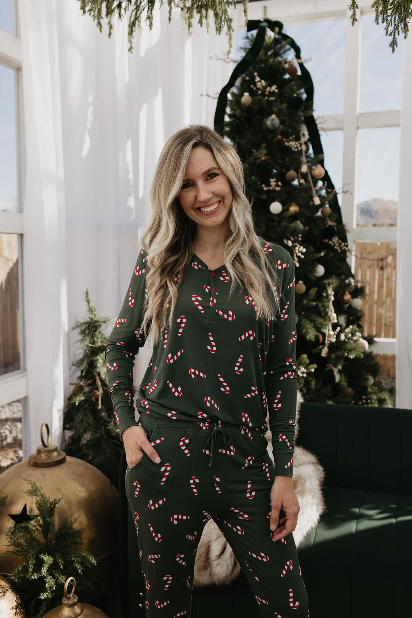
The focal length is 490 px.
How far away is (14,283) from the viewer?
2.13m

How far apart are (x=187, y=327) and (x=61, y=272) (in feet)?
3.63

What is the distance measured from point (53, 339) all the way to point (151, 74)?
1541 mm

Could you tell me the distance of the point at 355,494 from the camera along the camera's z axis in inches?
80.3

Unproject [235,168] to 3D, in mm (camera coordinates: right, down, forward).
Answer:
(77, -358, 1263)

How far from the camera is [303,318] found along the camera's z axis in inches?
94.8

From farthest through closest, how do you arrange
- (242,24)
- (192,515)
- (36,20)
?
(242,24)
(36,20)
(192,515)

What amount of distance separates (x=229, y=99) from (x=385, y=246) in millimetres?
1334

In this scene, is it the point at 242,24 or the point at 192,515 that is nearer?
the point at 192,515

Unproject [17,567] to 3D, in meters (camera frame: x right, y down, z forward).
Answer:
(-0.58, 0.79, 1.51)

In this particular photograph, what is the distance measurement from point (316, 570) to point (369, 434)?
0.67m

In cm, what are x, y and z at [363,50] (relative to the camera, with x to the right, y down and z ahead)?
(97, -159, 304)

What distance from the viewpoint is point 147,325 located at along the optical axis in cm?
135

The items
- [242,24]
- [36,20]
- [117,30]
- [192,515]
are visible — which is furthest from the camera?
[242,24]

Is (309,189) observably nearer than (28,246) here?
No

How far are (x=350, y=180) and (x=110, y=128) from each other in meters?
1.51

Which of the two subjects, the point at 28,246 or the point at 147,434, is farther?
the point at 28,246

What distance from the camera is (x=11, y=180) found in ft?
6.91

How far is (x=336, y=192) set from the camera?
2.67m

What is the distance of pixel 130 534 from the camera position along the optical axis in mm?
1752

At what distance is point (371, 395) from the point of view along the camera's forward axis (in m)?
2.64

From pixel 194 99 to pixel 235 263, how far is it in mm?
2192

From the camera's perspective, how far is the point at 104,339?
2.17 meters
